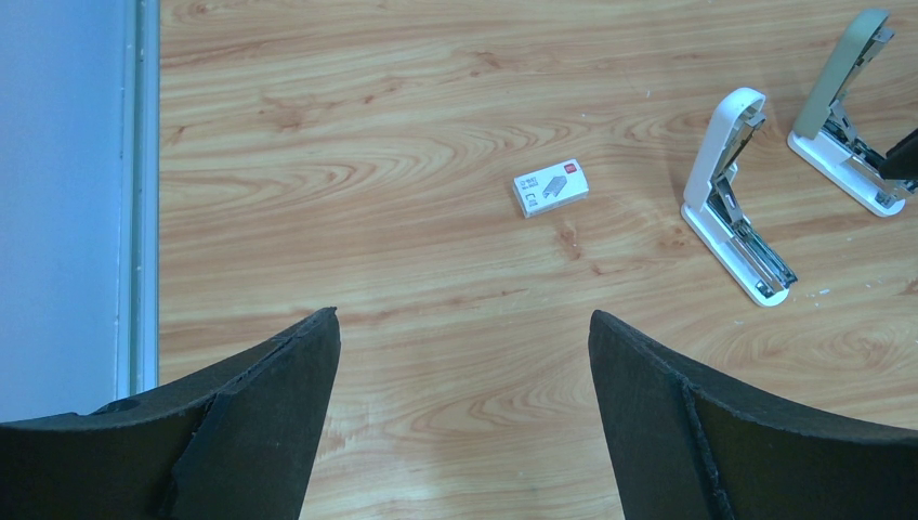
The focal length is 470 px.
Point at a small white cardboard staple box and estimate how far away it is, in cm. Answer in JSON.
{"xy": [552, 186], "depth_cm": 37.1}
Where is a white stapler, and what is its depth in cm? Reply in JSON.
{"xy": [712, 213], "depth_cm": 35.9}
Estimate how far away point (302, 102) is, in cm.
40.2
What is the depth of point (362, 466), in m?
0.329
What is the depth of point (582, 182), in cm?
37.1
